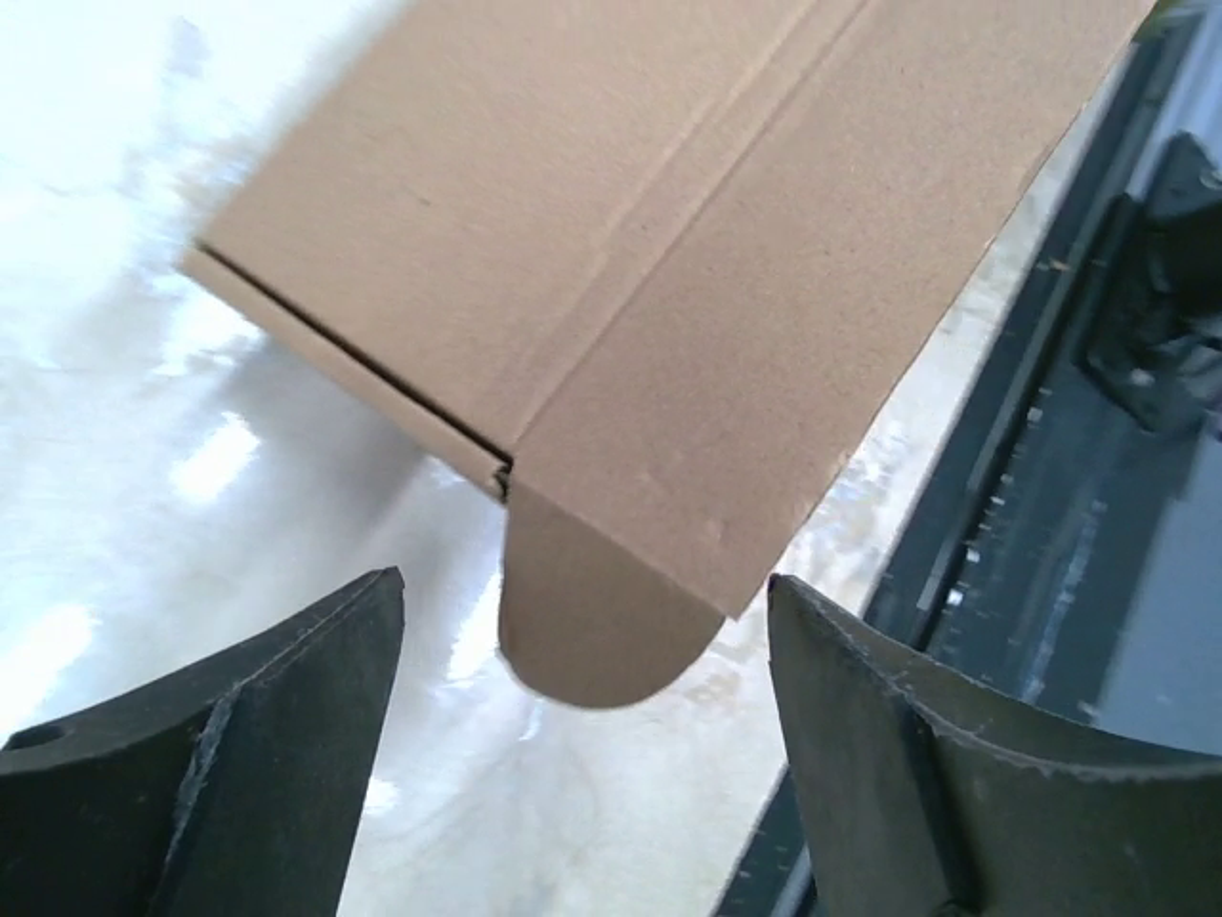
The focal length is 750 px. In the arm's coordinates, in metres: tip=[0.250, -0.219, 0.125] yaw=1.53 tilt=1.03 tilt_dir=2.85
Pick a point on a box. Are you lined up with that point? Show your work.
Box: at (558, 230)
Going straight down, the gripper lands at: (460, 578)
Gap right in the picture: about -0.005 m (as if seen from straight overhead; perspective puts the point's pixel right of the landing spot)
Gap up in the picture: about 0.076 m
Picture right, in the arm's axes = (cos(yaw), sin(yaw)) = (cos(1.53), sin(1.53)) = (0.041, 0.999)
Picture up, in the arm's axes = (-sin(yaw), cos(yaw)) = (-0.999, 0.041)
Move = gap right * picture right + gap up * picture up = -0.005 * (0.041, 0.999) + 0.076 * (-0.999, 0.041) = (-0.076, -0.002) m
Target = tip + move = (0.250, -0.219) + (-0.076, -0.002) = (0.174, -0.221) m
Distance to move = sqrt((-0.076)^2 + (-0.002)^2) = 0.076 m
Lined up (within 0.02 m)? 0.076 >= 0.02, so no
